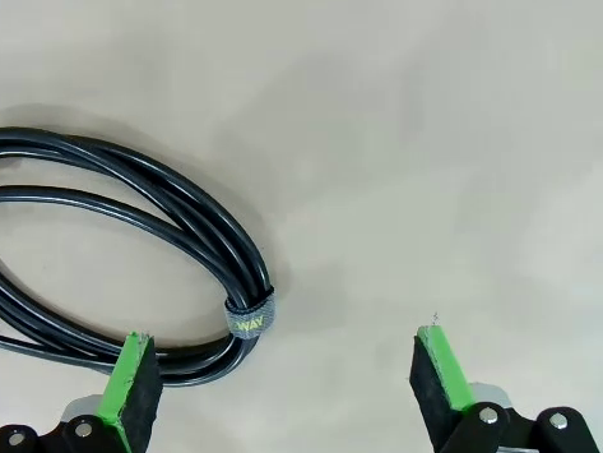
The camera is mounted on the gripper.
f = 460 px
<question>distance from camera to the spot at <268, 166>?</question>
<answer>About 17.1 cm.</answer>
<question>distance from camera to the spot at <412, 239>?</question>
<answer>About 18.8 cm.</answer>
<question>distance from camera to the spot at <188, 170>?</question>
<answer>About 16.8 cm.</answer>
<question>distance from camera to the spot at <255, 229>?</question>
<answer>About 18.0 cm.</answer>
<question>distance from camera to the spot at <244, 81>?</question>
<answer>About 15.8 cm.</answer>
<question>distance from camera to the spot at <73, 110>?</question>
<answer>About 15.4 cm.</answer>
